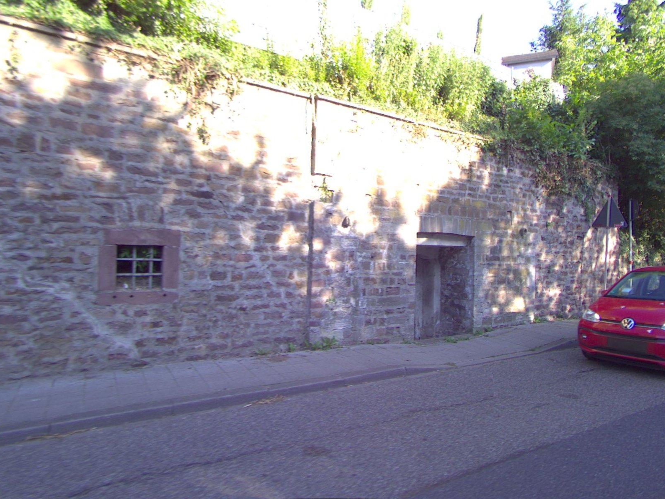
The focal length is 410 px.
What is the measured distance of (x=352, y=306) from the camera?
22.2ft

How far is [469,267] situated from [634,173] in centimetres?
663

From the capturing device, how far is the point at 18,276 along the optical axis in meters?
4.54

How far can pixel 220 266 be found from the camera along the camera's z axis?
567cm

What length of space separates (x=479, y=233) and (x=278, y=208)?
451 centimetres

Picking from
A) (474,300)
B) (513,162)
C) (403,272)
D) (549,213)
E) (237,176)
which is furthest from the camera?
(549,213)

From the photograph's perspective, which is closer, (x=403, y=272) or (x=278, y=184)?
(x=278, y=184)

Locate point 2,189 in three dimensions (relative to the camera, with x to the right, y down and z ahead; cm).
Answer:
(-355, -62, 443)

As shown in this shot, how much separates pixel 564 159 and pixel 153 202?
364 inches

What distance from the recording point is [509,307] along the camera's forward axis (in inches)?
354

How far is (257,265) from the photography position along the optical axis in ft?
19.7

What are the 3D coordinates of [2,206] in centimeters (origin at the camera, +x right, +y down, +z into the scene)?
(-353, -44, 440)

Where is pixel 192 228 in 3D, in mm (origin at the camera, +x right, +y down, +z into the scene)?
(-1870, -271, 5480)

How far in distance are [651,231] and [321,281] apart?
12.2 metres

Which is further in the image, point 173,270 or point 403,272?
point 403,272

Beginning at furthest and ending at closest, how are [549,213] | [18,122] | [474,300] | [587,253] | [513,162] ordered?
[587,253] > [549,213] > [513,162] > [474,300] > [18,122]

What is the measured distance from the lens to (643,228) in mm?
12612

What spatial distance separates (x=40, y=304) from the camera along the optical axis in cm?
466

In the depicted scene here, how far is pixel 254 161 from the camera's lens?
5.94 metres

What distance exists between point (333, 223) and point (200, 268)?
2.17m

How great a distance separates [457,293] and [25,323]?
733 centimetres

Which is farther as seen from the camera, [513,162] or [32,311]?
[513,162]

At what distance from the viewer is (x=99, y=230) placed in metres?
4.89
